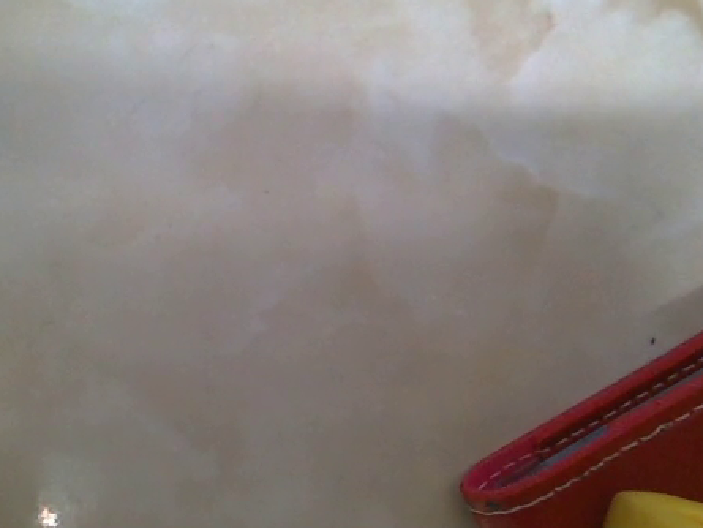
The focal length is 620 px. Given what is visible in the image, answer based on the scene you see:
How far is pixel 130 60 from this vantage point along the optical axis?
8.4 cm

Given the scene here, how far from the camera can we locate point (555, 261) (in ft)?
0.334

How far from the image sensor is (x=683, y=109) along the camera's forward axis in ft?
0.338

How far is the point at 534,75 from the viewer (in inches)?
3.82

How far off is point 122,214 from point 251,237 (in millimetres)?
19

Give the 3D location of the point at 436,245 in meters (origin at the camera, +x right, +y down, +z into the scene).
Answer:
(0.013, -0.003, 0.097)

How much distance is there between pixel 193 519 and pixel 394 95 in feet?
0.235

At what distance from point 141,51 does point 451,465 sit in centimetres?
7.9

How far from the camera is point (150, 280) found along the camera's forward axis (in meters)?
0.088

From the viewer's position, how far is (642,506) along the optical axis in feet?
0.289

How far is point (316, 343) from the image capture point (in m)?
0.095

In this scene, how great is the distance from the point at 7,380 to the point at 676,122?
0.360 ft

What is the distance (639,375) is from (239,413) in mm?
65

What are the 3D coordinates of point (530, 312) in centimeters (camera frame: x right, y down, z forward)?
(2.8, 0.8, 10.2)

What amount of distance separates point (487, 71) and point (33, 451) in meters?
0.088

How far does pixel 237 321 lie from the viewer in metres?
0.092

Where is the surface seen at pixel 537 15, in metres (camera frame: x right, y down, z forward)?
(0.027, -0.037, 0.096)

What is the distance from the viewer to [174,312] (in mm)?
90
